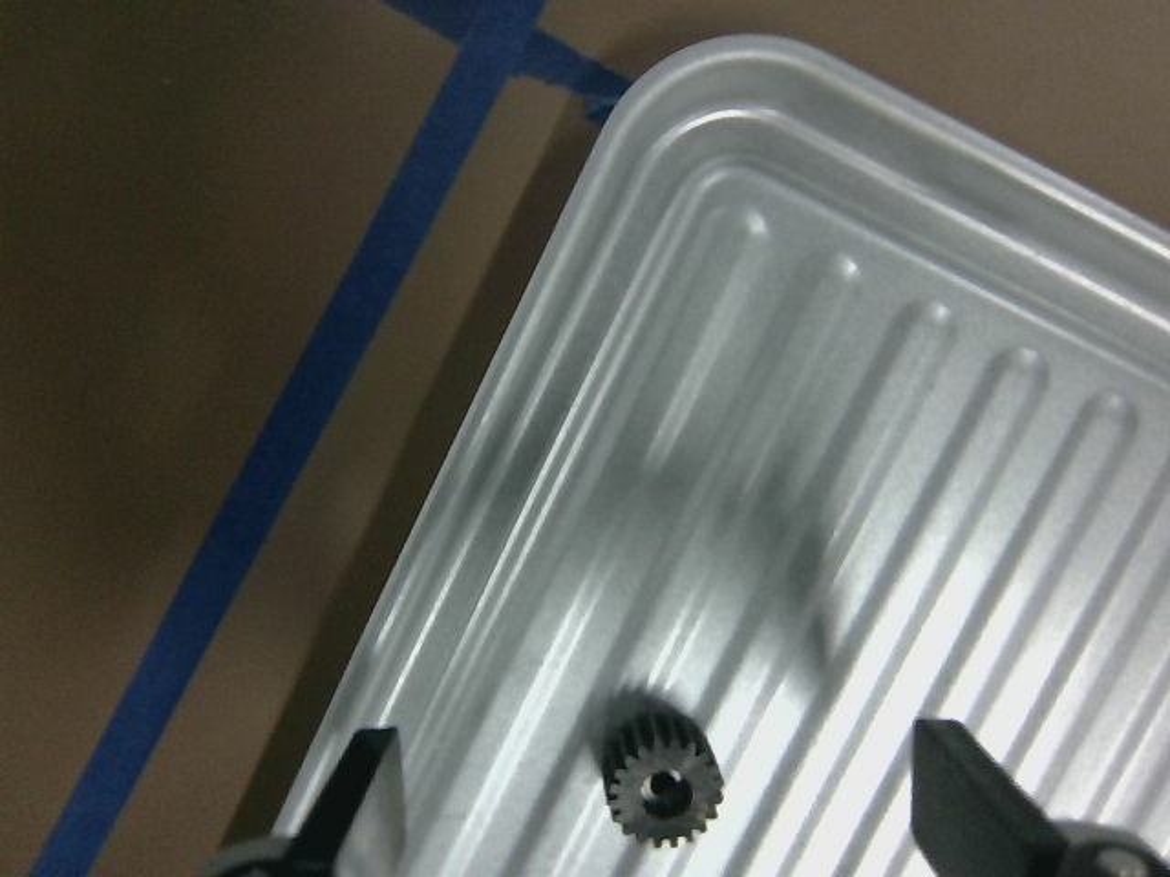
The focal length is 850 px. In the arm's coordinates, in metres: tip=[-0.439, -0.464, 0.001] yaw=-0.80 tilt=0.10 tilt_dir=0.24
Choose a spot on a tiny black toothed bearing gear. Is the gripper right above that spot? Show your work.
Tiny black toothed bearing gear: pixel (664, 784)
Going straight down, the gripper lands at: (651, 744)
Error right in the image ~ 0.001 m
Error up in the image ~ -0.006 m
Image right, in the arm's axes = (cos(yaw), sin(yaw)) = (cos(-0.80), sin(-0.80)) = (0.697, -0.717)
Image up, in the arm's axes = (-sin(yaw), cos(yaw)) = (0.717, 0.697)
Move = error right * image right + error up * image up = 0.001 * (0.697, -0.717) + (-0.006) * (0.717, 0.697) = (-0.004, -0.005) m
New position = tip + move = (-0.439, -0.464) + (-0.004, -0.005) = (-0.443, -0.469) m
Distance to move = sqrt((-0.004)**2 + (-0.005)**2) = 0.006 m
Lined up (within 0.02 m)? 0.006 < 0.02, so yes
